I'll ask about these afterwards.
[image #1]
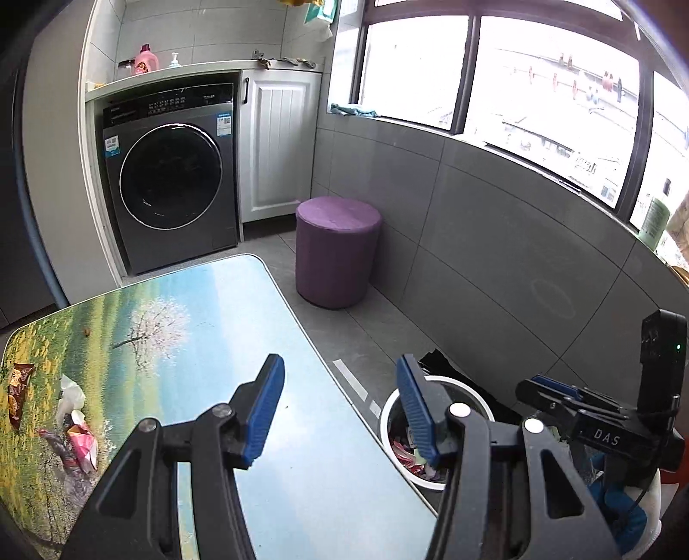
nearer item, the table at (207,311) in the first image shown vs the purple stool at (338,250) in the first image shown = the table
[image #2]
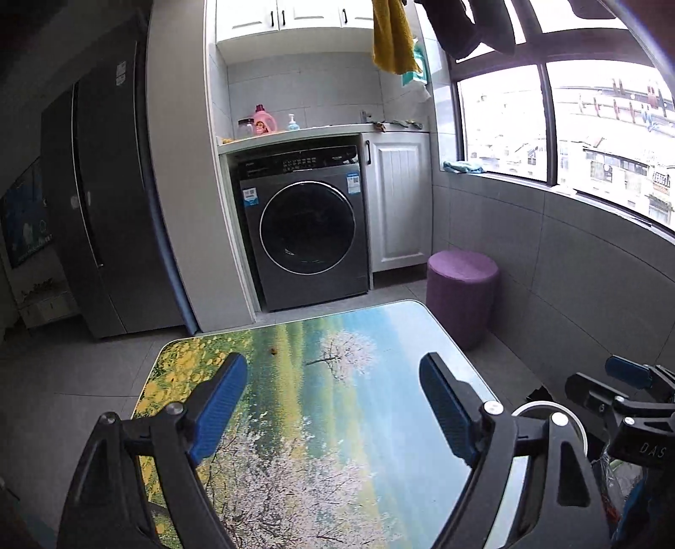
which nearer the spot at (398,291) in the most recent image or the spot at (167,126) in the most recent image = the spot at (167,126) in the most recent image
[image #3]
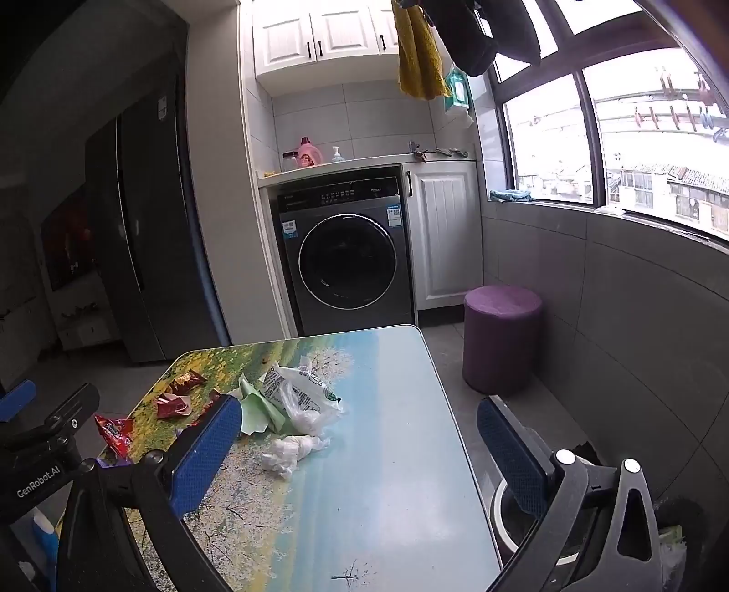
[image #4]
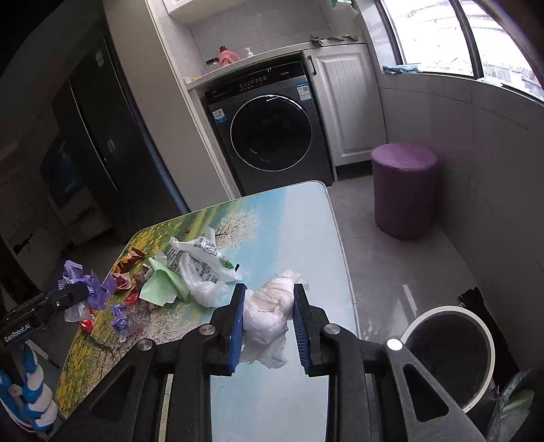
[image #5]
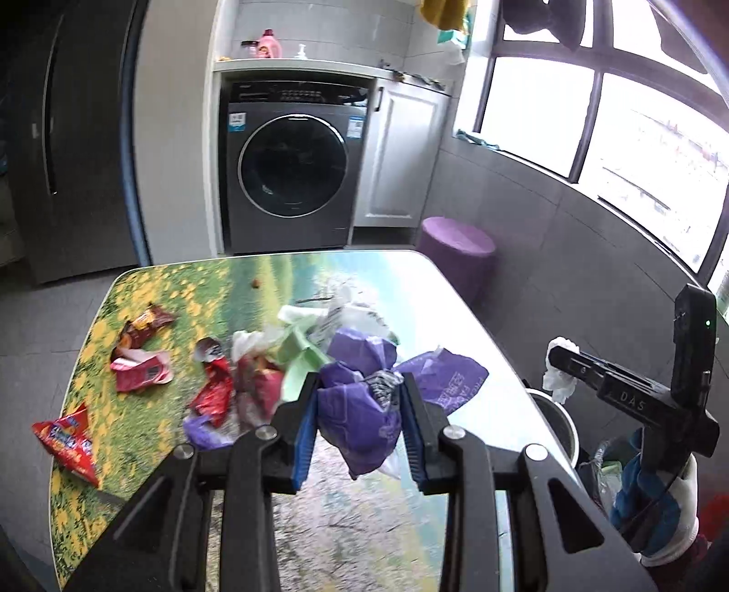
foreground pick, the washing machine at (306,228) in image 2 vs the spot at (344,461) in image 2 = the spot at (344,461) in image 2
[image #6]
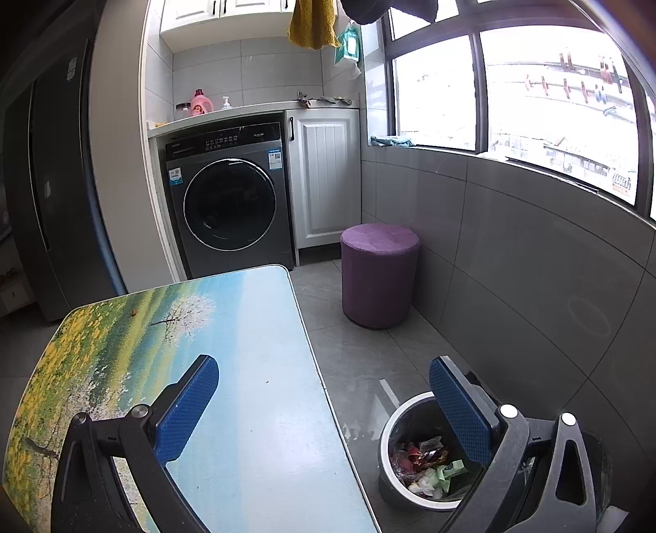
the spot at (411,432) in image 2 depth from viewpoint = 27.8 centimetres
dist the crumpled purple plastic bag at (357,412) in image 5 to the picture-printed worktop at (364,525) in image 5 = 16.2 centimetres
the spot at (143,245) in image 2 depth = 105.5 centimetres
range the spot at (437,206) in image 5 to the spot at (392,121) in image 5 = 50.0 centimetres
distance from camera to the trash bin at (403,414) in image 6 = 41.3 centimetres
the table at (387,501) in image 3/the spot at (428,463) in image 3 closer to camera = the table at (387,501) in image 3
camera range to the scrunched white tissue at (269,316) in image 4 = 10.0 centimetres
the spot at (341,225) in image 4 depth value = 100.2 centimetres
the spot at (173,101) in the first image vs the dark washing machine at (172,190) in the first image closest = the spot at (173,101) in the first image
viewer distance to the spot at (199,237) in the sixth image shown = 117.5 centimetres
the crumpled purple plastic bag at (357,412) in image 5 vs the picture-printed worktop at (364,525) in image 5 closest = the crumpled purple plastic bag
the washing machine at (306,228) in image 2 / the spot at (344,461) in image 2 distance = 112.0 centimetres
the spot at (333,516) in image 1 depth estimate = 16.0 centimetres
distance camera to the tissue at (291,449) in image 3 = 29.7 centimetres
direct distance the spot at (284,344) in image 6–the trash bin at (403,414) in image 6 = 27.9 centimetres
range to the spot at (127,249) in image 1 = 91.9 centimetres
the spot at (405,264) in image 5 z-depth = 48.8 centimetres
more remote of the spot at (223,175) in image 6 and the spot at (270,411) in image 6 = the spot at (223,175) in image 6
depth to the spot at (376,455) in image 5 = 9.5 centimetres
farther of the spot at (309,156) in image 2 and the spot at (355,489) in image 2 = the spot at (309,156) in image 2
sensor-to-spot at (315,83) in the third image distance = 142.1 centimetres
